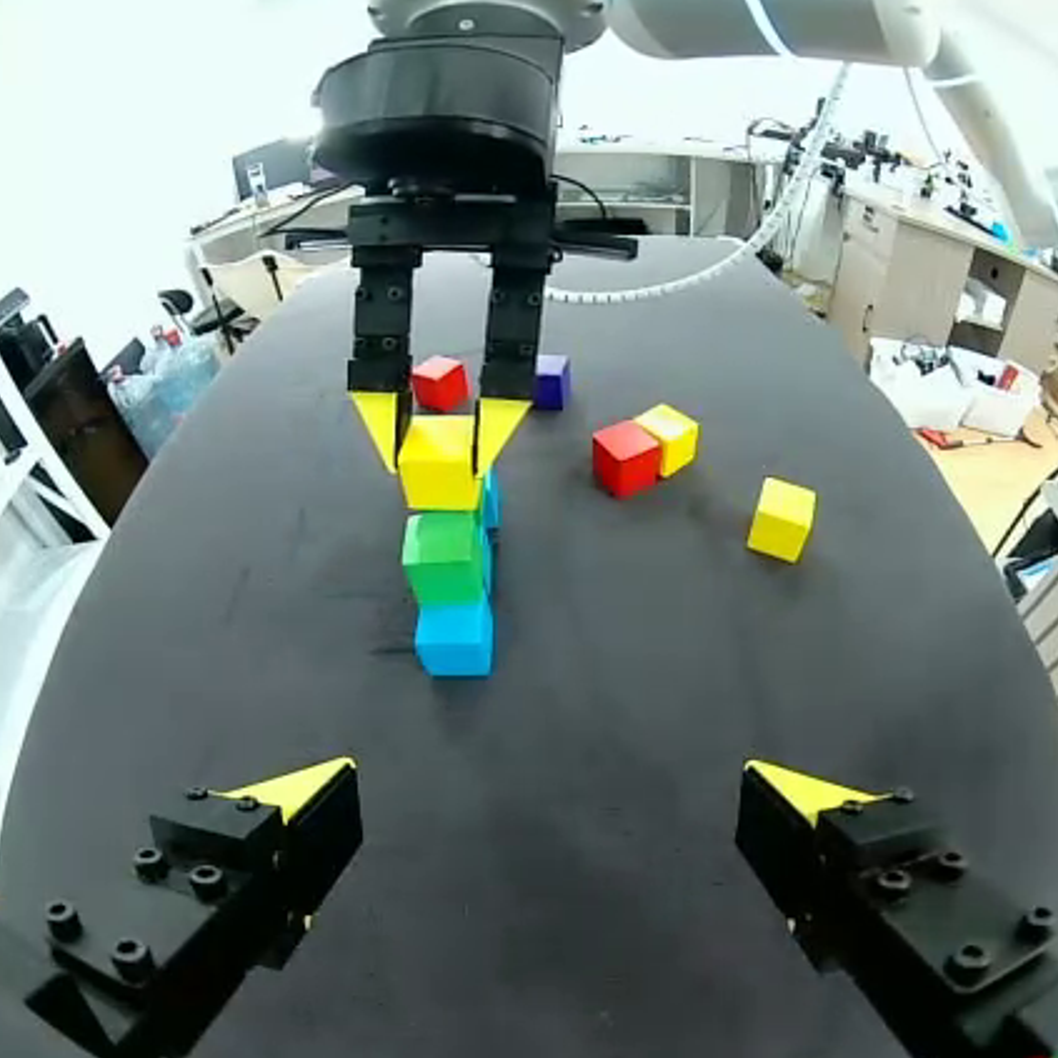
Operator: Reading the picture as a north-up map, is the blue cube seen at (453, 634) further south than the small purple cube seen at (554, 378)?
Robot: yes
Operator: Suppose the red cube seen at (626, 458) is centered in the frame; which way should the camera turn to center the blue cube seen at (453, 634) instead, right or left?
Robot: left
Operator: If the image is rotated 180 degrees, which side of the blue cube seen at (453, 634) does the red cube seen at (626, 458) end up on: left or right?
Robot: left
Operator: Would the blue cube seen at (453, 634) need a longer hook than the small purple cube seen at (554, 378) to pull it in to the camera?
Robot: no
